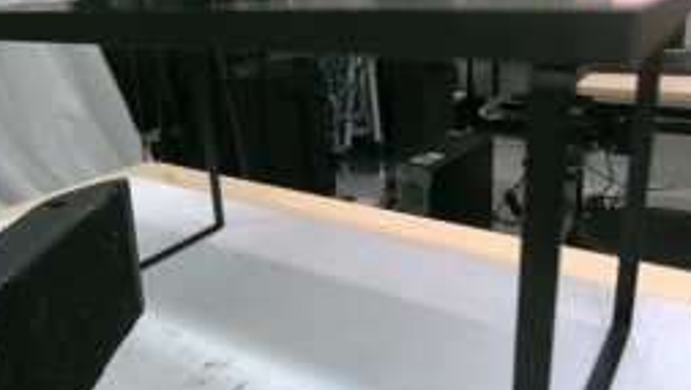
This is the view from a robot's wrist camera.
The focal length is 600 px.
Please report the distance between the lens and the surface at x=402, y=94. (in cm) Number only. 255.4
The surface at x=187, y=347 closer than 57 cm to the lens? yes
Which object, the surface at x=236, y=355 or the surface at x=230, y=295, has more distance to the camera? surface at x=230, y=295
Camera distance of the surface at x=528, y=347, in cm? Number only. 18.6
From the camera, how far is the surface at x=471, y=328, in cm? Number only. 39.2
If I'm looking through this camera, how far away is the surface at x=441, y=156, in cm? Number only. 179.9
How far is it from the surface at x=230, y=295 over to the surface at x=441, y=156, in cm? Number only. 141.2
